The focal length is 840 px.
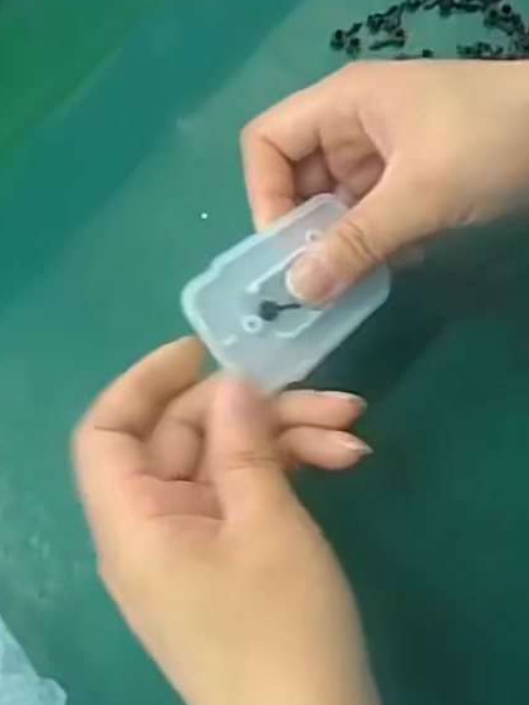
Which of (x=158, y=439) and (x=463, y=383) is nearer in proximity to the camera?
(x=158, y=439)

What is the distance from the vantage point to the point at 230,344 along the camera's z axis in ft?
0.86

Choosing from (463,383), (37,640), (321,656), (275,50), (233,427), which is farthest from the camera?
(275,50)

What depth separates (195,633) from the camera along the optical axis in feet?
0.69

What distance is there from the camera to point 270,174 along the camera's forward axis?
0.897ft

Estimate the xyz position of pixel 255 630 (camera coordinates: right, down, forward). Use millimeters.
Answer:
(-2, 66, 207)

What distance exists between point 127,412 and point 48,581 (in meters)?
0.10

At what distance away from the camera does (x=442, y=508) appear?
0.33 meters

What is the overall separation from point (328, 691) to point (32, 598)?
5.75 inches

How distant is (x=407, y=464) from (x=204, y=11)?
0.730ft

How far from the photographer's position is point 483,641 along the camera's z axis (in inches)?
12.18

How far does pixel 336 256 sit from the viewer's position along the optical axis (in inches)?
10.41

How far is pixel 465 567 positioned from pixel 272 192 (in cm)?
15.8

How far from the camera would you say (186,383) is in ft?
0.87

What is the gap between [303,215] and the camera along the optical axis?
276mm

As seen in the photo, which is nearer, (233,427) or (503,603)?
(233,427)

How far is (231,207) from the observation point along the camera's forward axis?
0.35 m

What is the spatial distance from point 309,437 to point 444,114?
106 mm

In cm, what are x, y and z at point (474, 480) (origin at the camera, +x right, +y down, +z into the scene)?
(8.3, 5.0, 33.3)

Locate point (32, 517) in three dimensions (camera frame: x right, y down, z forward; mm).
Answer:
(-86, 60, 323)

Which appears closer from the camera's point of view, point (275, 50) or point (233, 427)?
point (233, 427)

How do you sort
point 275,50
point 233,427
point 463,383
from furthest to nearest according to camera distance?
1. point 275,50
2. point 463,383
3. point 233,427

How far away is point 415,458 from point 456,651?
7.1cm
